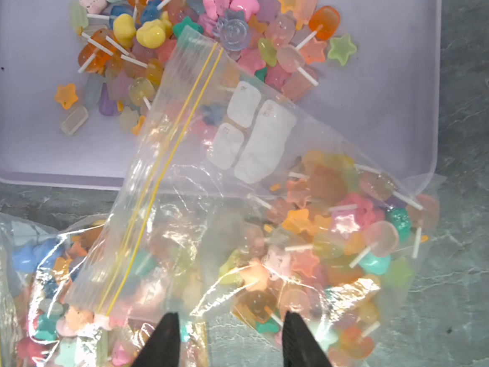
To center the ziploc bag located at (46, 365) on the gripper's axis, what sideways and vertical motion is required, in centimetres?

Left 15.3 cm; down 15.3 cm

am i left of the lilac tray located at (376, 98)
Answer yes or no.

Yes

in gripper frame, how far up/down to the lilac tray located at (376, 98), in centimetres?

Up 3.7 cm

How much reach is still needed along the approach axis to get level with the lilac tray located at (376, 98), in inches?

6.4 in

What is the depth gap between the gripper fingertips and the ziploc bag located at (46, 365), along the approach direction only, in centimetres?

8.0 cm

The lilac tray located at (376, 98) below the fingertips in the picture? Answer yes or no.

No

